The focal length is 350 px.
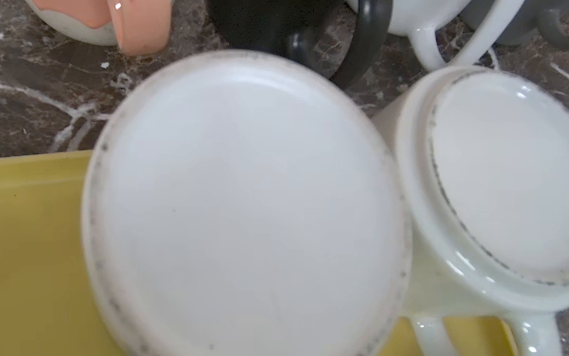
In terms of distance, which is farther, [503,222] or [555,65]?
[555,65]

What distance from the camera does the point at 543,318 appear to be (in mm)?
129

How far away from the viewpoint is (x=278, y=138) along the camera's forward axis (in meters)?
0.079

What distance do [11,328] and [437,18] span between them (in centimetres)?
27.7

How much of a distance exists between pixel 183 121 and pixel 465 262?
3.63 inches

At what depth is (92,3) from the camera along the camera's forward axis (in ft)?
0.467

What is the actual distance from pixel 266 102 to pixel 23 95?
0.149 m

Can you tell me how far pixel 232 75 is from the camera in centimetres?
7.9

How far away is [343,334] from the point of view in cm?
6.9

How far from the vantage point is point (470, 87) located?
0.136 metres

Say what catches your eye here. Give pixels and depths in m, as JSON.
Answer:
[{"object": "upside-down white mug", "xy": [240, 225], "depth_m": 0.069}]

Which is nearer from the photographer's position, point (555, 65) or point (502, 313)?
point (502, 313)

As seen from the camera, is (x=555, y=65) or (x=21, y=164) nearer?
(x=21, y=164)

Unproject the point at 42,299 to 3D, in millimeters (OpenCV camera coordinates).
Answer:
(-102, 48, 129)

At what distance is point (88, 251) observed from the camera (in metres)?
0.058

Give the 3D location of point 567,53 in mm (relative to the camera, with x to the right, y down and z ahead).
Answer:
(215, -91, 327)

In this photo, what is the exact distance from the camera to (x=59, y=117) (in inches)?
6.24

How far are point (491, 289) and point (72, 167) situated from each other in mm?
164
